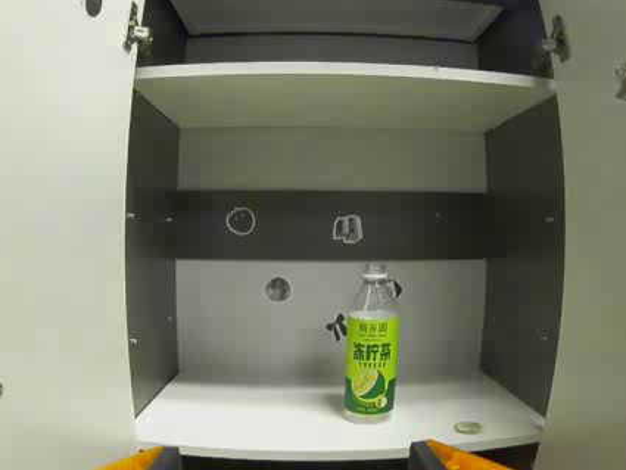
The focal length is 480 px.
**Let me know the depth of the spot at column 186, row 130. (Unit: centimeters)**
72.4

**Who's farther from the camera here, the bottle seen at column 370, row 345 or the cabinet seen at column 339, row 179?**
cabinet

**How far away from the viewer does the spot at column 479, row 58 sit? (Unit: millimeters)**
707

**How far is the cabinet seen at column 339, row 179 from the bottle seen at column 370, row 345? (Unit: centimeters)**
32.0

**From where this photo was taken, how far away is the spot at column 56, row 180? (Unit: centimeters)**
31.2

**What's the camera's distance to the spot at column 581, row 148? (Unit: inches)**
17.0

